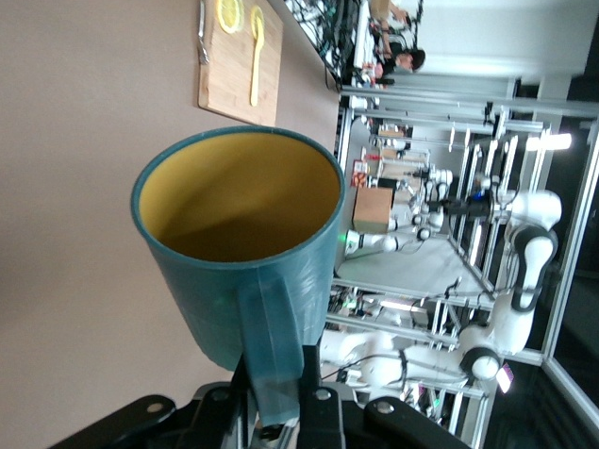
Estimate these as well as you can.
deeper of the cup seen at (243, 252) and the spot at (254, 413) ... the cup seen at (243, 252)
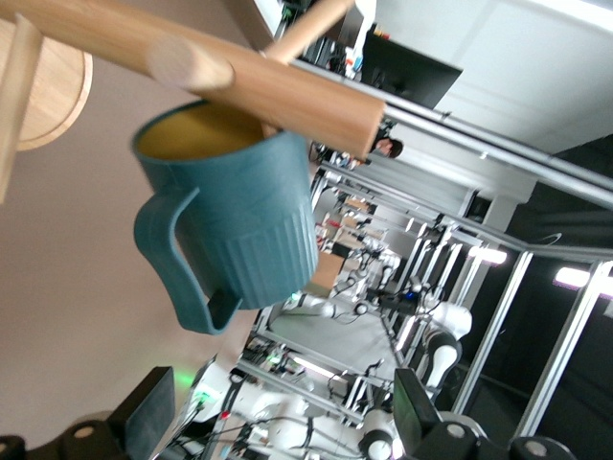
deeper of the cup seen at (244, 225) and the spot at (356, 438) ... the spot at (356, 438)
